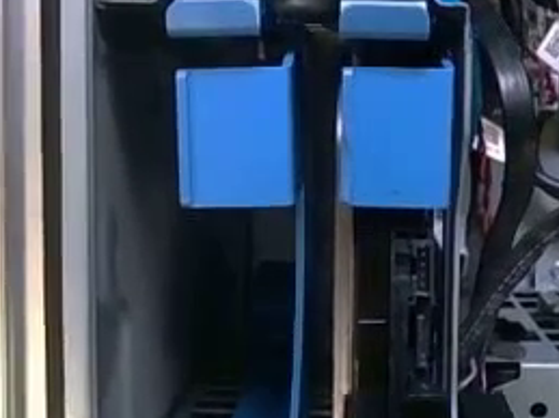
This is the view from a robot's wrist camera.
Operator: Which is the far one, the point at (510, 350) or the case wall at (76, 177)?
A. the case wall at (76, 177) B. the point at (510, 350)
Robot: B.
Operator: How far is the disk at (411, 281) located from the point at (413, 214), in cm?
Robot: 1.3 cm.
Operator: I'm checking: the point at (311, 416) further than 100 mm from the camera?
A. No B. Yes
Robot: B.
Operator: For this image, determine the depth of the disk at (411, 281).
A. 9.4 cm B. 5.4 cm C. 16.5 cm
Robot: C.
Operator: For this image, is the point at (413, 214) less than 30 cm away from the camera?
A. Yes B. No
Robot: A.
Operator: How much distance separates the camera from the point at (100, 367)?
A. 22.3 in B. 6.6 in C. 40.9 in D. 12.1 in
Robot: B.
